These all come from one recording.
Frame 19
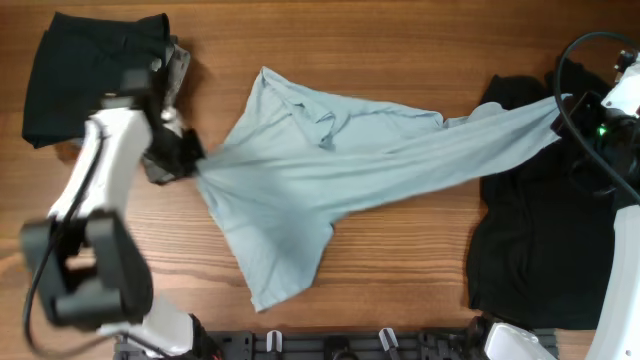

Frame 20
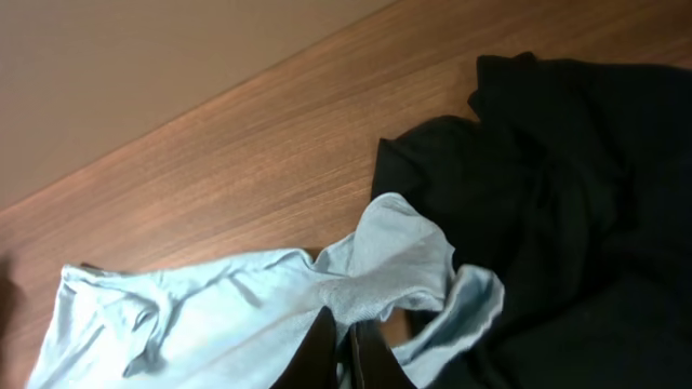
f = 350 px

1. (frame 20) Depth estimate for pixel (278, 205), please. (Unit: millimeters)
Approx. 459 millimeters.
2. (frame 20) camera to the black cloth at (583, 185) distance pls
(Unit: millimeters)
Approx. 330 millimeters.
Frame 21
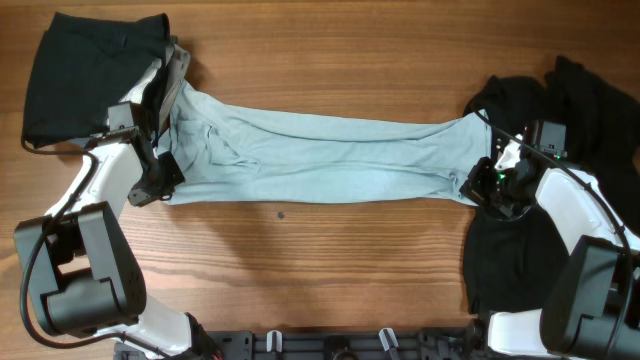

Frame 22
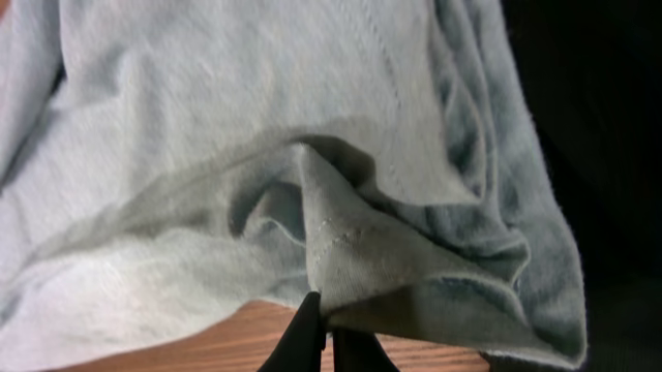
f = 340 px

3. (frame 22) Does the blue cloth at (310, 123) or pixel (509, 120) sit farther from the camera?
The blue cloth at (310, 123).
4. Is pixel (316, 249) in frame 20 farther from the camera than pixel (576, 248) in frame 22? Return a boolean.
True
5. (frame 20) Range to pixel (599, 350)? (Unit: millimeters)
Approx. 295 millimeters.
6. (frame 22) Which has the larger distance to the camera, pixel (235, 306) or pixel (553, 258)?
Pixel (235, 306).
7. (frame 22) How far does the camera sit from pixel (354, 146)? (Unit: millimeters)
Approx. 104 millimeters.
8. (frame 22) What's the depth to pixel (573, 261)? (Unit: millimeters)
Approx. 91 millimeters.
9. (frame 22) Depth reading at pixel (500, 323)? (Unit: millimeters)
Approx. 101 millimeters.
